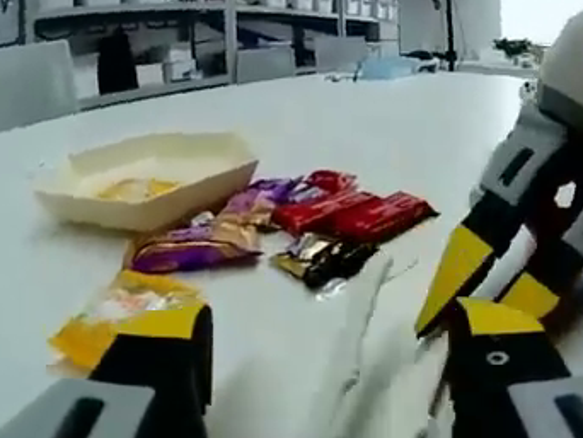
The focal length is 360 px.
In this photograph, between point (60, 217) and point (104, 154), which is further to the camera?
point (104, 154)

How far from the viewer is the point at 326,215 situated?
243 millimetres

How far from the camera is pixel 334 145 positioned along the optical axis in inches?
17.69

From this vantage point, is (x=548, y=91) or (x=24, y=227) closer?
(x=548, y=91)

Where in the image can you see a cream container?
[145,178]

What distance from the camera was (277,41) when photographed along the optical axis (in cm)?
342.2

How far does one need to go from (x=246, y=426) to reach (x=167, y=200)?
0.533 feet

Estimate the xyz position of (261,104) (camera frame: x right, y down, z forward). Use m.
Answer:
(-0.073, -0.265, 0.811)

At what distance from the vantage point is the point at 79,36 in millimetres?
2056

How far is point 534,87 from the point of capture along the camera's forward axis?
2.311 feet

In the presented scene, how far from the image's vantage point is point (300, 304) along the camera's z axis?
182 mm

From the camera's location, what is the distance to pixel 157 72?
94.28 inches

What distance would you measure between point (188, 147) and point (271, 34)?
346.5 cm

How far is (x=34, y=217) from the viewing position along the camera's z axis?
0.278 m

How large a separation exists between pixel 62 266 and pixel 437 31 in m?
5.355

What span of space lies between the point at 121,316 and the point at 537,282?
17.9cm

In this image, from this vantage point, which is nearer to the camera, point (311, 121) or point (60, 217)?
point (60, 217)

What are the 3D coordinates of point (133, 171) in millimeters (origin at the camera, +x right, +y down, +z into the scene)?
(-174, -46, 367)
